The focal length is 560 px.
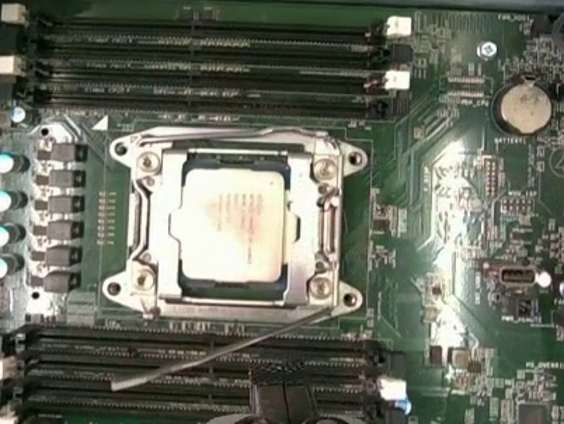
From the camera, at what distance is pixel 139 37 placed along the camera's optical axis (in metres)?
0.218

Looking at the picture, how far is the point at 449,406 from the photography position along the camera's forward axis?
0.230 metres

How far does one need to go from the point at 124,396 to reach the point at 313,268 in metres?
0.090

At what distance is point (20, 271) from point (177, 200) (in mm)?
71

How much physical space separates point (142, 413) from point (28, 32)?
0.156 meters

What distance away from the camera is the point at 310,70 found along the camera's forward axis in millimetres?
222

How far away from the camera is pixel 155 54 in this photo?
0.217 meters

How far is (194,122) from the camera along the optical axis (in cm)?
22.1

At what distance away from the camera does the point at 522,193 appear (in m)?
0.229

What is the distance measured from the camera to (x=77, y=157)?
21.6cm

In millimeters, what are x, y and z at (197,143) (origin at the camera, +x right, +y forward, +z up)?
(-34, 221, 27)

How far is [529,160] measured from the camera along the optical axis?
0.229m

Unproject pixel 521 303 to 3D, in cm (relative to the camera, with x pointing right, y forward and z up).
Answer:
(9.3, 22.6, -3.5)

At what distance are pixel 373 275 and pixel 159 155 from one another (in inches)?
3.84

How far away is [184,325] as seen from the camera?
0.223m

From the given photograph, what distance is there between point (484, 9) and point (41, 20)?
0.179 m

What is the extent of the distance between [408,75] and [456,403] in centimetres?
13.0

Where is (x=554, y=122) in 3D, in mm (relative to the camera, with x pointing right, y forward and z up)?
(110, 229, 36)
